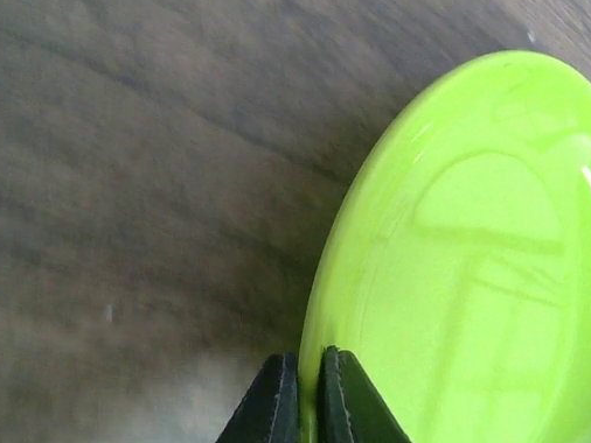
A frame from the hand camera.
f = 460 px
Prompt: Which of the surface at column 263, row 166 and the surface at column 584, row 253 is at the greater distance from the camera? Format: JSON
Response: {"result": "surface at column 584, row 253"}

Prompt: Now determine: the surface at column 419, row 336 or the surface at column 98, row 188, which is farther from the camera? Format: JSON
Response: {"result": "surface at column 419, row 336"}

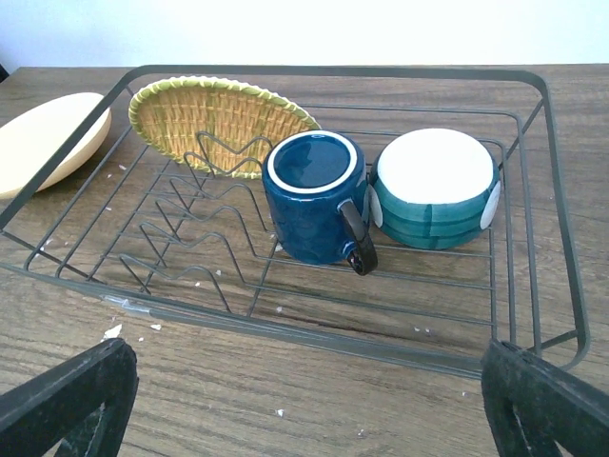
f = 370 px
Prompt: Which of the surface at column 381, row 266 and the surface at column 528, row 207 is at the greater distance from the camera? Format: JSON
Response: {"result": "surface at column 381, row 266"}

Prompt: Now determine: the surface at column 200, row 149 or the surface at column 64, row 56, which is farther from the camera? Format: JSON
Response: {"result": "surface at column 64, row 56"}

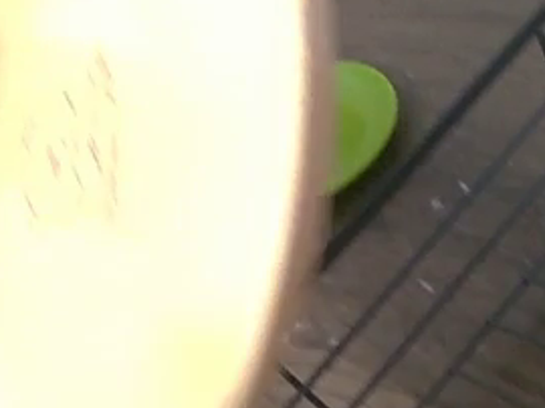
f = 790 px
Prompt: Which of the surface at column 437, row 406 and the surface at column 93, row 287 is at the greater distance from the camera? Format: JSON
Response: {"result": "surface at column 437, row 406"}

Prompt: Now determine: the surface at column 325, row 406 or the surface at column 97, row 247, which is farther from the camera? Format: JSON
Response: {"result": "surface at column 325, row 406"}

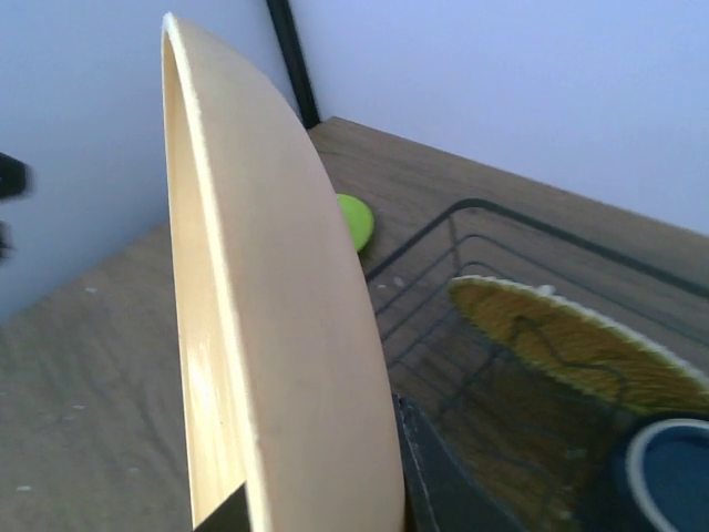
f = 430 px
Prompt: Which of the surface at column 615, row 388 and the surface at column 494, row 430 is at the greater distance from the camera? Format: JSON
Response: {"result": "surface at column 494, row 430"}

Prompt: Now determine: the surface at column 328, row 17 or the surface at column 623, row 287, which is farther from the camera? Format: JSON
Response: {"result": "surface at column 328, row 17"}

